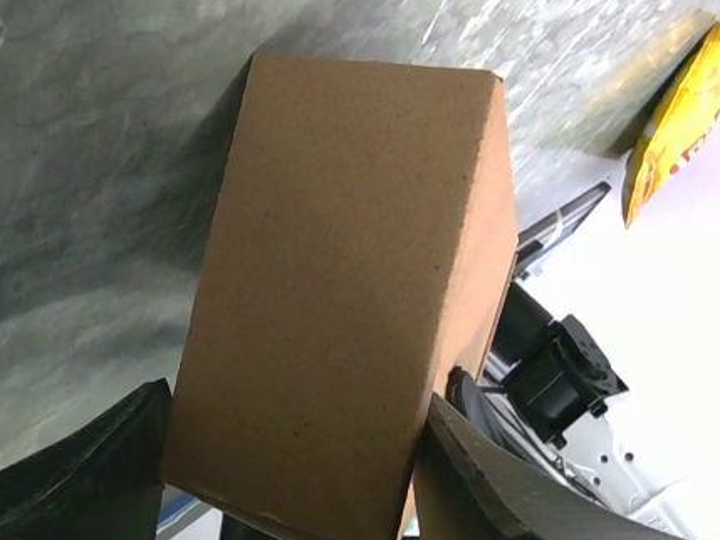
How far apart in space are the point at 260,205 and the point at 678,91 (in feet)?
1.66

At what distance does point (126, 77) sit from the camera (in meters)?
0.12

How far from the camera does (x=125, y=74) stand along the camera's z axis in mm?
116

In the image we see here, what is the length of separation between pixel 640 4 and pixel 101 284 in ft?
0.97

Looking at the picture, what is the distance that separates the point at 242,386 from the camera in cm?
12.9

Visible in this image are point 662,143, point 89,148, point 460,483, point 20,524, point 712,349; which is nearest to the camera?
point 20,524

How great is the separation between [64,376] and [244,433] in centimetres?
7.4

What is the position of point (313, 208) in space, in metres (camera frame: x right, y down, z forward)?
(-0.010, -0.012, 0.132)

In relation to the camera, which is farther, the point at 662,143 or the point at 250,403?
the point at 662,143

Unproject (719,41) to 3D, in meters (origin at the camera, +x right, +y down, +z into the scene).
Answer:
(0.271, -0.173, 0.527)

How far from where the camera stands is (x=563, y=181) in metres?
0.55

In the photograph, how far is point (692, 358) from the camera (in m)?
0.82

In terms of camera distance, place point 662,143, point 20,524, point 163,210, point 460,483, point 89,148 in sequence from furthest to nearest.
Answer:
point 662,143, point 163,210, point 89,148, point 460,483, point 20,524

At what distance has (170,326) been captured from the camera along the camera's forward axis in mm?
200

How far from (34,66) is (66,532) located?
69 mm

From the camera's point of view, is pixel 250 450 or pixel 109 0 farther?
pixel 250 450

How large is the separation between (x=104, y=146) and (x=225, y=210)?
0.086 feet

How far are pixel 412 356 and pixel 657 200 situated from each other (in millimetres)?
751

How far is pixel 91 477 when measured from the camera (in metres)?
0.09

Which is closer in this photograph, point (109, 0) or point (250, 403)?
point (109, 0)

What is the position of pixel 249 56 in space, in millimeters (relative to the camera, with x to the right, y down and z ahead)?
(-23, -44, 138)

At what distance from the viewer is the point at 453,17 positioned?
196 mm

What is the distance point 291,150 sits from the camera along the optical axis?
0.442ft
